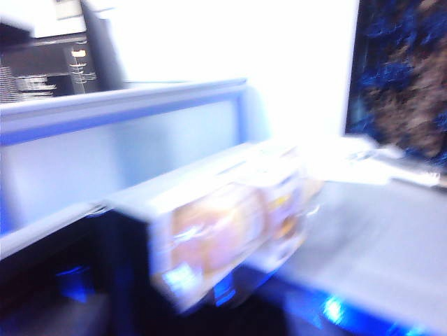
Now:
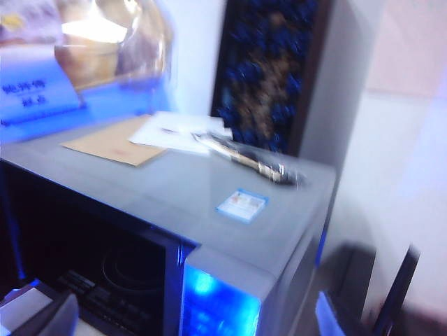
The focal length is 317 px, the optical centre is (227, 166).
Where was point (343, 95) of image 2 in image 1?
out of view
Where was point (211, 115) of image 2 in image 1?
[342, 134]
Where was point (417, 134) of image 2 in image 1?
out of view
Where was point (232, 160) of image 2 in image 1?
[436, 188]
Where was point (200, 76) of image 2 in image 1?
[308, 94]
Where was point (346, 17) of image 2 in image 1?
out of view
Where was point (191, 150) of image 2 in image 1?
[359, 180]
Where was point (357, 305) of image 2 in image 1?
out of view
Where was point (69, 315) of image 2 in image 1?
on the gripper
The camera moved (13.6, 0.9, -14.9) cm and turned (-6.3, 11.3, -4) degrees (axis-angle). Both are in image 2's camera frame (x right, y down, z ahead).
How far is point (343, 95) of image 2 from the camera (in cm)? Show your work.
Same point in image 1: out of view, so can't triangulate
Depth: about 75.2 cm
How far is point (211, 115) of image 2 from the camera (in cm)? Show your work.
Same point in image 1: (342, 134)
Lens distortion: small
Corrected for the turn = (342, 134) rotated by (6.3, -11.3, 4) degrees = (279, 106)
Parallax in x = 279 - 211 = 68 px
Pixels from centre = 279 - 227 = 52 px
Depth = (focal length * move right - pixels from centre * move ahead) / parallax = (317 * 13.6 - 52 * (-14.9)) / 68 = (4311.2 - (-774.8)) / 68 = 5086 / 68 = 74.8 cm
